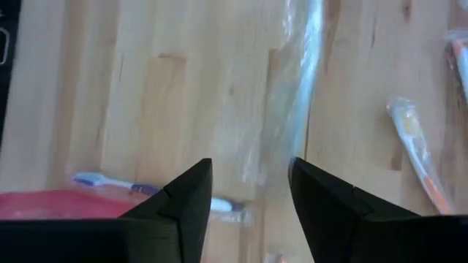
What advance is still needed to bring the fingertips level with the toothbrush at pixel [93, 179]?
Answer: 12.2 cm
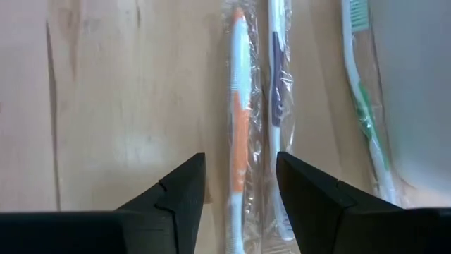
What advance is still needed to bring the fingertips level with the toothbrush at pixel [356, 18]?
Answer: 7.8 cm
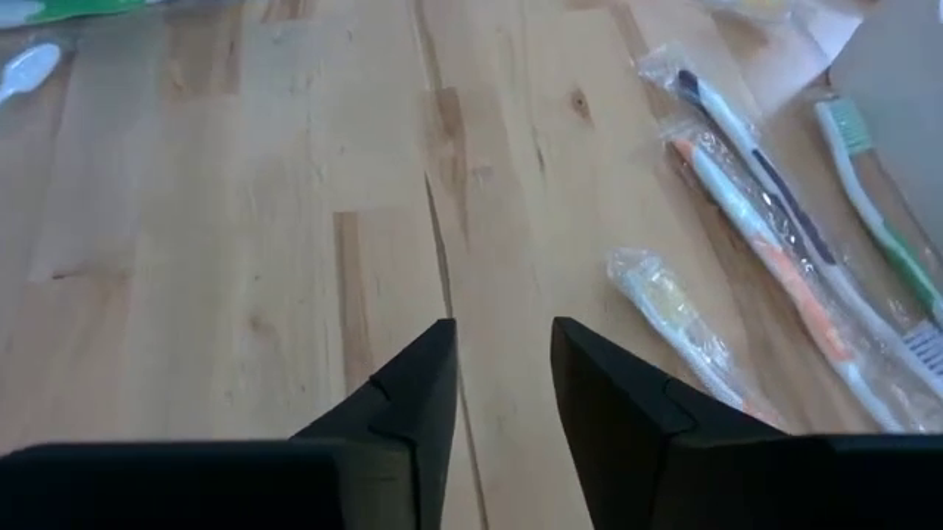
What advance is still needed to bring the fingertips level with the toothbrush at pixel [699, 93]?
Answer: 16.0 cm
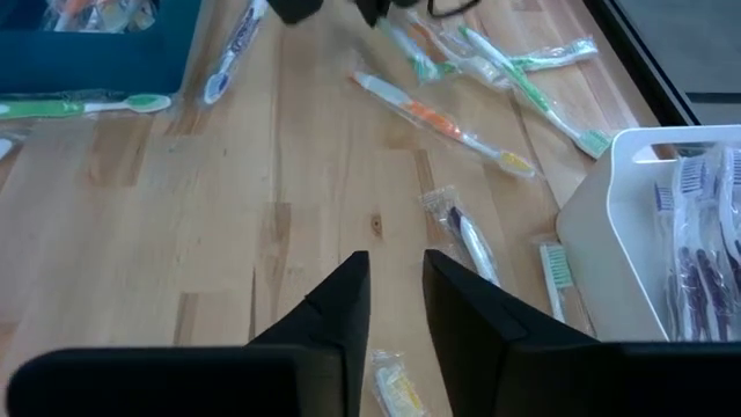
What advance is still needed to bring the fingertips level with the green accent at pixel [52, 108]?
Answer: 20.2 cm
